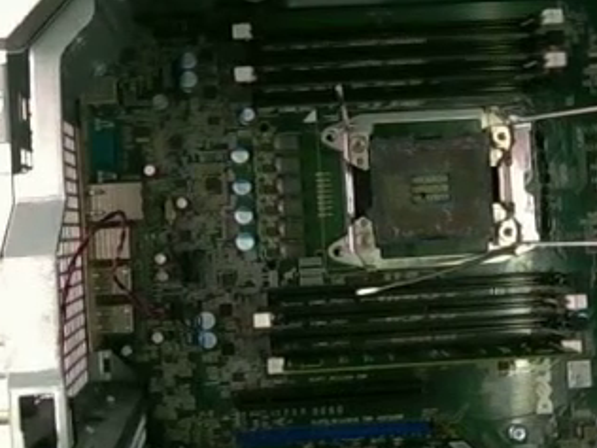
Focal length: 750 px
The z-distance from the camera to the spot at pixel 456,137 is 0.37 m.
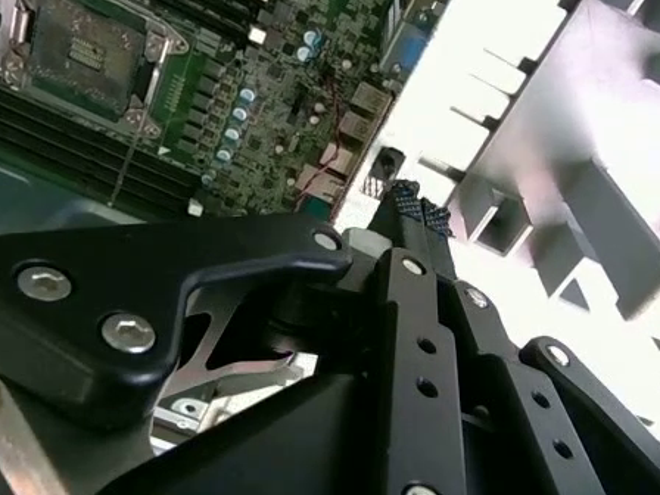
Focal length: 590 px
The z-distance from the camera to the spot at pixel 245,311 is 0.11 m.
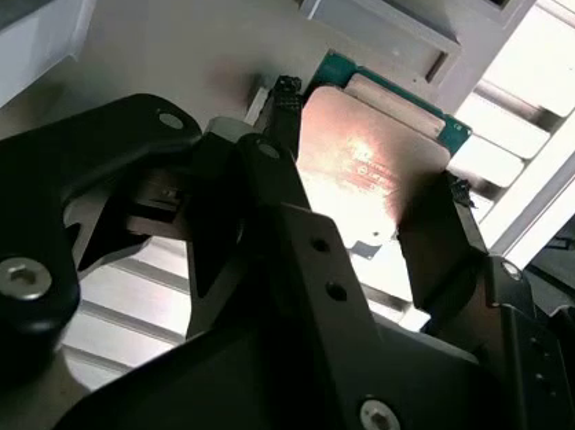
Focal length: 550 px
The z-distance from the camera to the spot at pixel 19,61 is 0.17 m.
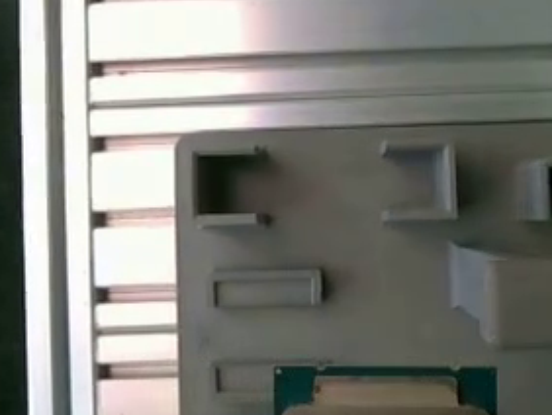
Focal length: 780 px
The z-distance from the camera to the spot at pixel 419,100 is 0.40 m.
